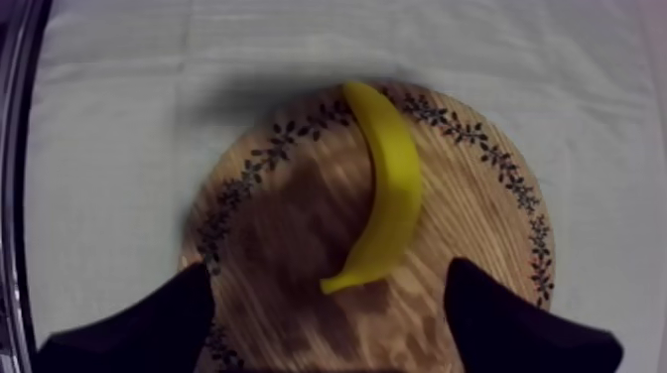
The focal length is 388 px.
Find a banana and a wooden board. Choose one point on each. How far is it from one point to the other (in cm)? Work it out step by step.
Banana: at (392, 188), depth: about 25.1 cm
Wooden board: at (476, 238), depth: about 29.3 cm
Gap in the image plane: about 8.4 cm
Depth gap = 29.3 - 25.1 = 4.2 cm
Straight-line distance = sqrt(gap in the image plane^2 + depth gap^2) = sqrt(8.4^2 + 4.2^2) = 9.4 cm
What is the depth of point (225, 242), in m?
0.257
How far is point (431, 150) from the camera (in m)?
0.288
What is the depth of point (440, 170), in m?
0.290
